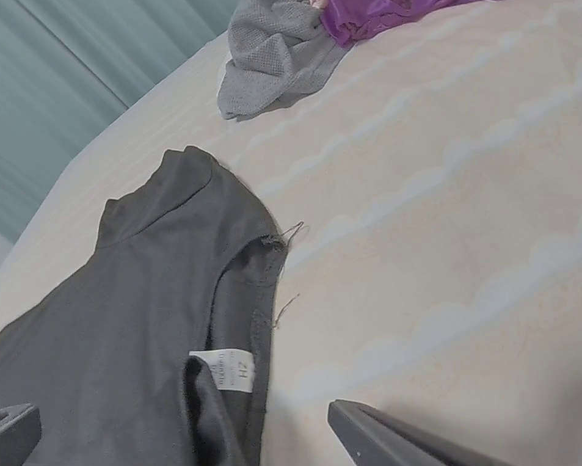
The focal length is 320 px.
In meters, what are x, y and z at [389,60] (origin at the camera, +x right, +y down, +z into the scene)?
(0.099, -0.156, 0.285)

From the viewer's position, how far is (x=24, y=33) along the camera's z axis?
106.6cm

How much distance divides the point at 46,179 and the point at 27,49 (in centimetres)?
86.2

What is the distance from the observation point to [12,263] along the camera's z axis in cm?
63.6

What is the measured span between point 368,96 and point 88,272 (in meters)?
0.335

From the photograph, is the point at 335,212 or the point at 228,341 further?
the point at 335,212

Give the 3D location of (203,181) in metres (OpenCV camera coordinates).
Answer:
(-0.080, -0.049, 0.288)

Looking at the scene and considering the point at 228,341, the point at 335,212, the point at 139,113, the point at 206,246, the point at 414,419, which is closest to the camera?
the point at 414,419

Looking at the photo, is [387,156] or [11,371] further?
[11,371]

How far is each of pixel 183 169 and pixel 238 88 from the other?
13.0 centimetres

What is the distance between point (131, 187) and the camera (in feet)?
1.387

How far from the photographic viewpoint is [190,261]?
0.224 m

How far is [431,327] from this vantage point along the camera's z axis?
0.435 ft

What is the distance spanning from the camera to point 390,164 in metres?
0.204

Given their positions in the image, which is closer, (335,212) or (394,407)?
(394,407)

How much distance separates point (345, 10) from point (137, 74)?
1431 millimetres

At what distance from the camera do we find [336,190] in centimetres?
21.4

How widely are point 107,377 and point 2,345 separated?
1.023 feet

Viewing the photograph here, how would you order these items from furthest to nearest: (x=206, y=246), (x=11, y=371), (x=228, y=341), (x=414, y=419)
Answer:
(x=11, y=371) > (x=206, y=246) > (x=228, y=341) > (x=414, y=419)

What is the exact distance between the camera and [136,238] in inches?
11.56

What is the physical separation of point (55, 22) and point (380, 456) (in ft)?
6.131

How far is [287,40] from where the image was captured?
1.072 feet

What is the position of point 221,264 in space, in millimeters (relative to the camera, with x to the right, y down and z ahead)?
(-42, 19, 194)
